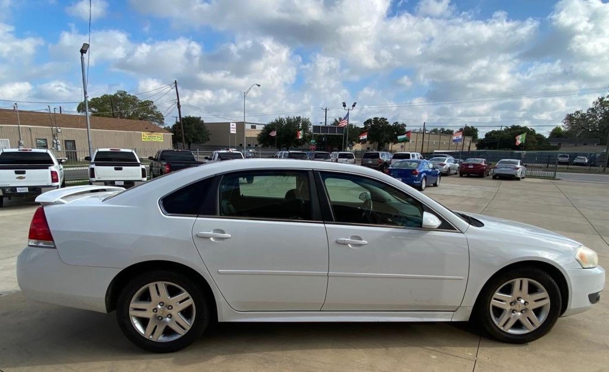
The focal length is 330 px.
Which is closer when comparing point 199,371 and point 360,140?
point 199,371

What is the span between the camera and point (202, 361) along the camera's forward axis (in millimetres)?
2646

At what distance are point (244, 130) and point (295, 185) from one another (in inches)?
1488

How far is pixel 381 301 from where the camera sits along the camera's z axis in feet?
9.21

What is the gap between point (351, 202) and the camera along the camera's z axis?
10.5 feet

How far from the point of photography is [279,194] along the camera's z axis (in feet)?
9.61

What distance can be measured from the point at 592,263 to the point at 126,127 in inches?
2151

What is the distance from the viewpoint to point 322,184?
2855 mm

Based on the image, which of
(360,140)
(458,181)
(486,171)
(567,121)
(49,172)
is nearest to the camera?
(49,172)

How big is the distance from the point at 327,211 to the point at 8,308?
11.5 feet

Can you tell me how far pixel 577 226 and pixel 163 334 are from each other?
9.51m

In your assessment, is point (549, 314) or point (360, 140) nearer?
point (549, 314)

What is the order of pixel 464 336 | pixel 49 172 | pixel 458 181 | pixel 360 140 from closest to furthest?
1. pixel 464 336
2. pixel 49 172
3. pixel 458 181
4. pixel 360 140

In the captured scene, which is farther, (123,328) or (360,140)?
(360,140)

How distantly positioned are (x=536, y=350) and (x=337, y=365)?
1802 mm

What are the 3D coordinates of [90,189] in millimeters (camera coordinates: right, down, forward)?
(-2359, 40, 3633)

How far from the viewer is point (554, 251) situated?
2885mm

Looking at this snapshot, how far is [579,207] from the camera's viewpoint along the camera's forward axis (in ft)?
36.8

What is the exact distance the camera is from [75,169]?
69.3 feet

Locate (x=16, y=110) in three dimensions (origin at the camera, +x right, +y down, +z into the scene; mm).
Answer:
(-35795, -9419, 40906)

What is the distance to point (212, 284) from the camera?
105 inches

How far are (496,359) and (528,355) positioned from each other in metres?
0.33

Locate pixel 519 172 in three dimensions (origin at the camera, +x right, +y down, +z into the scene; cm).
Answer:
(1468, -90, 2250)
